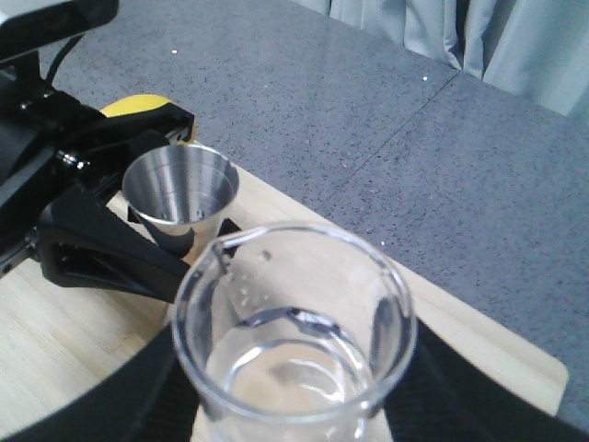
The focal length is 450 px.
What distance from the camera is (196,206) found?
207 millimetres

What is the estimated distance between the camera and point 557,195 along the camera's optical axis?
43.1 centimetres

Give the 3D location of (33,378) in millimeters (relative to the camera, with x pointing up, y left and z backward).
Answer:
(-94, 148, -254)

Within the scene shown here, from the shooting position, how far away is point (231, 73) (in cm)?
51.5

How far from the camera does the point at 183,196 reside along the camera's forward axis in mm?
204

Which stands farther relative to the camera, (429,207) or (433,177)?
(433,177)

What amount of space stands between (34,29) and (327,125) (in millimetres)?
334

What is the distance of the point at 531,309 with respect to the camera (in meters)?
0.343

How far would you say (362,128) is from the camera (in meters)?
0.471

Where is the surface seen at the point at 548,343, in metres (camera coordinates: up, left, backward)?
(-0.094, -0.179, -0.325)

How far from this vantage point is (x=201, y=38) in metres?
0.562

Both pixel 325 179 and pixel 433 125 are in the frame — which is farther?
pixel 433 125

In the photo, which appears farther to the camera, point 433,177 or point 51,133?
point 433,177

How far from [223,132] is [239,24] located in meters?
0.227

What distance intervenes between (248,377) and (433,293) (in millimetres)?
223

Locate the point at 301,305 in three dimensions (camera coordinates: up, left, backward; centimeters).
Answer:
(-2.6, -0.1, -12.7)

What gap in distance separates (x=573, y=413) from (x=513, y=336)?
5.9 cm

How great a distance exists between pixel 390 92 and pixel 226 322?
17.67 inches

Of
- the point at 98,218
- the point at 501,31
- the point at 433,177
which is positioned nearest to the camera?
the point at 98,218

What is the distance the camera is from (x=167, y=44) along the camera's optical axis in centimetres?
54.3

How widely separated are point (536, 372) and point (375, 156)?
233mm

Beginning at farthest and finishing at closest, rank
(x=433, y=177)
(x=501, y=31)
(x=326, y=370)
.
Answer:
(x=501, y=31) > (x=433, y=177) > (x=326, y=370)

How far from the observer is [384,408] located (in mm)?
109
